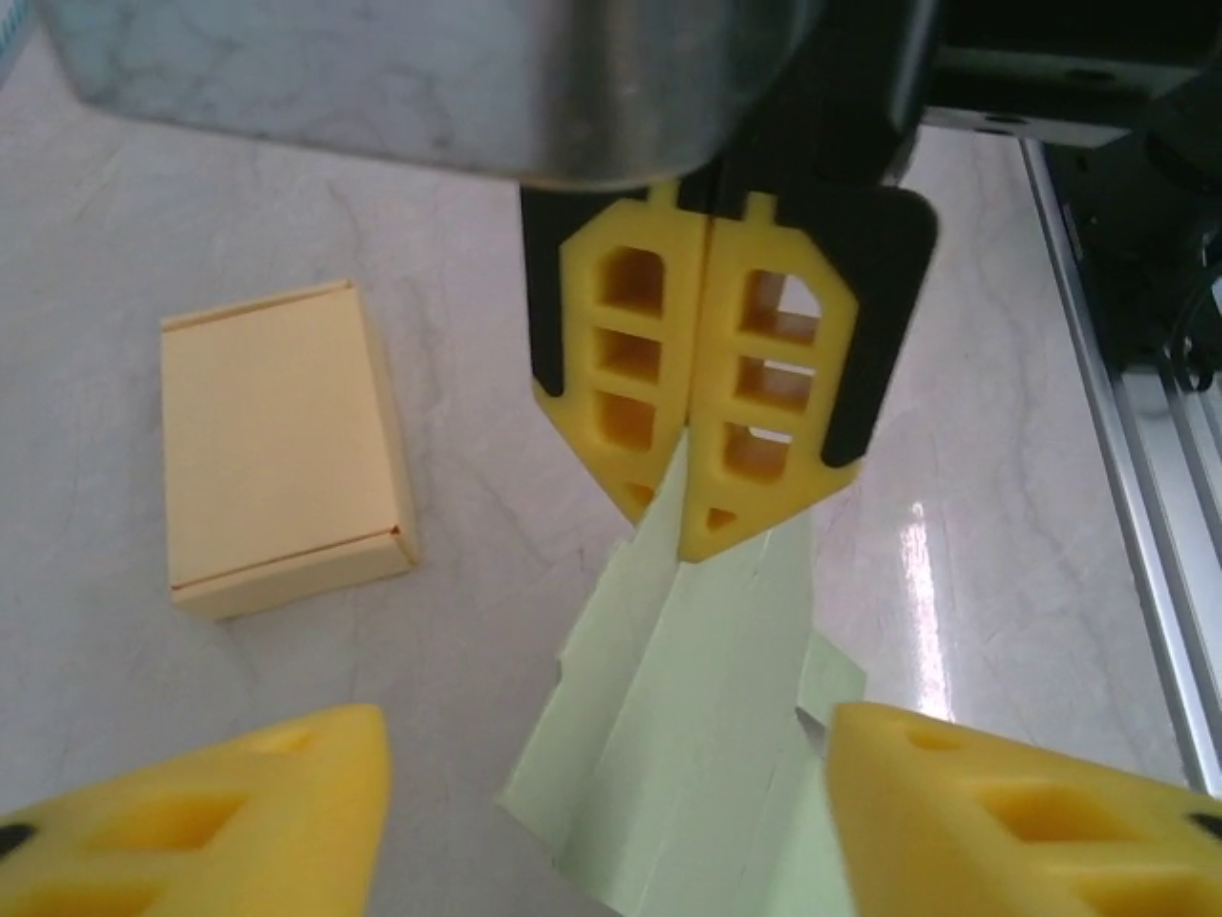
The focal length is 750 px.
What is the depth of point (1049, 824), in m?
0.071
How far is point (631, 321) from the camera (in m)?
0.106
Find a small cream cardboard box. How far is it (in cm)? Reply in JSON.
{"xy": [287, 449], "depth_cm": 35.2}
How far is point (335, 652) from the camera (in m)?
0.355
